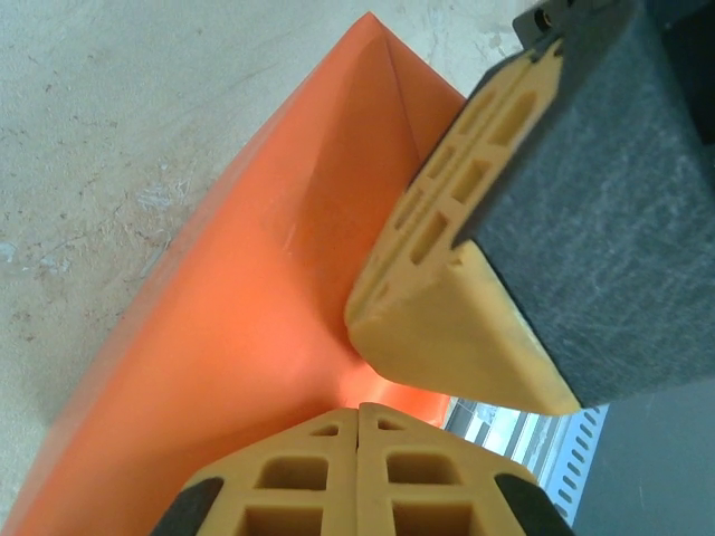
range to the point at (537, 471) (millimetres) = 323
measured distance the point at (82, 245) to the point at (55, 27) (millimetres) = 110
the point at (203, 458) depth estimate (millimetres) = 78
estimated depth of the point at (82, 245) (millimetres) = 205
